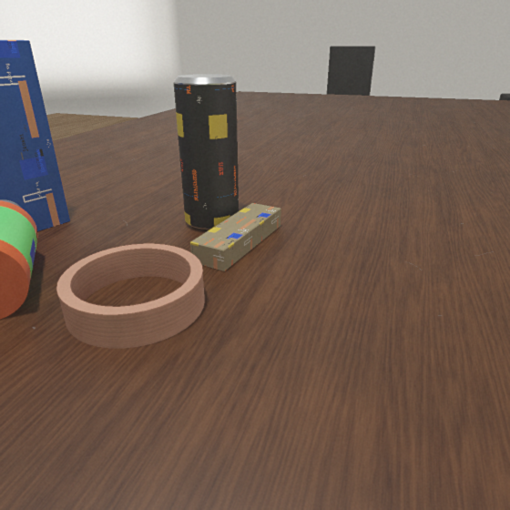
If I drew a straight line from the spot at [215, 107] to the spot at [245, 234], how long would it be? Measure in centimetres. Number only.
10.7
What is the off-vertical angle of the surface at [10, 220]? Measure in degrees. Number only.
51
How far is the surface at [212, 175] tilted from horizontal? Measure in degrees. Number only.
90
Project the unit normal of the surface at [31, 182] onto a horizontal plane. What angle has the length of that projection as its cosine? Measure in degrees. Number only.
0
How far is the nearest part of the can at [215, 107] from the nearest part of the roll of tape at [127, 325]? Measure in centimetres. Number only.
7.7
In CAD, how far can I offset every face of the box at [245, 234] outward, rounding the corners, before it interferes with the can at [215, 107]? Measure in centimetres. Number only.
0.6
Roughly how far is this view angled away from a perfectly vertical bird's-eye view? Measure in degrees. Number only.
63
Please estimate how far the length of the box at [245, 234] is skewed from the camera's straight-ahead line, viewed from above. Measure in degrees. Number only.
28
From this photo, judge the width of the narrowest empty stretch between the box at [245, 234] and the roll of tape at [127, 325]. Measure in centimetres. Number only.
2.0
